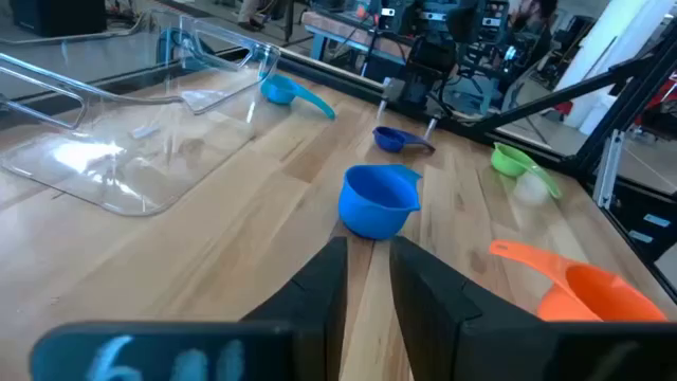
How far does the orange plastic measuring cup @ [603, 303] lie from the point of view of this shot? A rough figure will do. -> 0.31 metres.
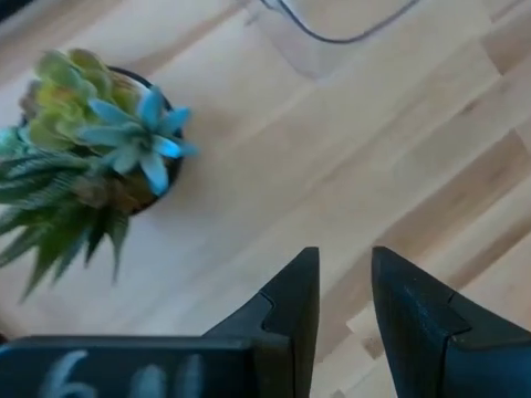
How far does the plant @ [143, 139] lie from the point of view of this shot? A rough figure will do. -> 0.21 metres.
